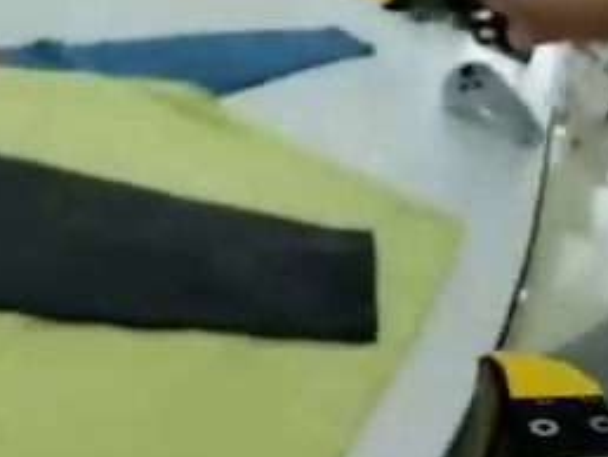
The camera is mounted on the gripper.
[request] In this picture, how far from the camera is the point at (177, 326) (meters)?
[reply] Somewhere near 0.240 meters.
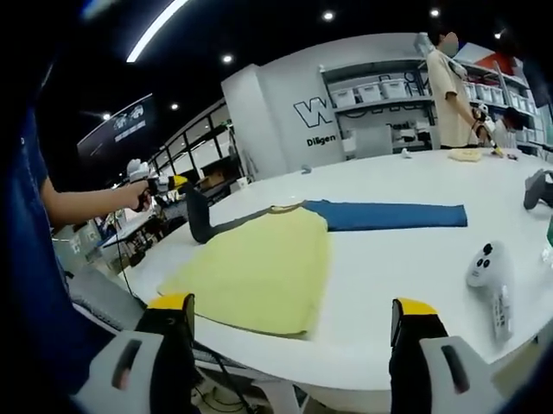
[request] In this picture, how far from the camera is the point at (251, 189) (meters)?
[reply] Somewhere near 1.192 meters.
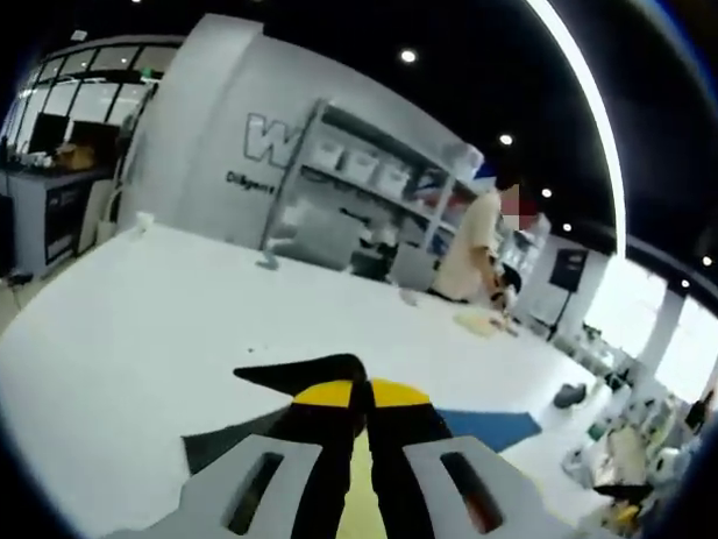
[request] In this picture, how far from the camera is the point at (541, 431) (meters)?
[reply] Somewhere near 0.397 meters.
